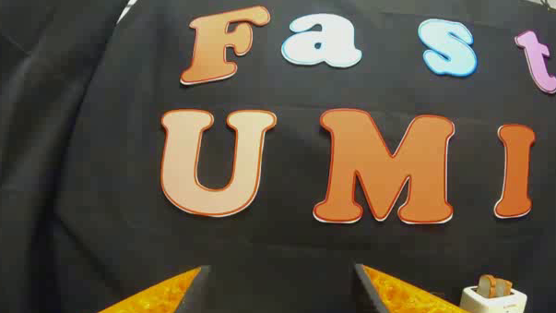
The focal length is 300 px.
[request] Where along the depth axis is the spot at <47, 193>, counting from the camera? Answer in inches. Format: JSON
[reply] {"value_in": 24.1}
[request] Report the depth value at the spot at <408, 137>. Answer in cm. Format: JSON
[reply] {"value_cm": 65.1}
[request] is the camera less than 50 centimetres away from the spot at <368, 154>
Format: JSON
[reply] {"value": false}
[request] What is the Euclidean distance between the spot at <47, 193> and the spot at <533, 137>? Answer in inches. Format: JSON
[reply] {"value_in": 53.8}
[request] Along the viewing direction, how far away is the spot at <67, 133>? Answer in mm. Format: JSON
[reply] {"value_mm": 714}
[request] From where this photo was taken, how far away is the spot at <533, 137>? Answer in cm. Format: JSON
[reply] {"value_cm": 60.7}
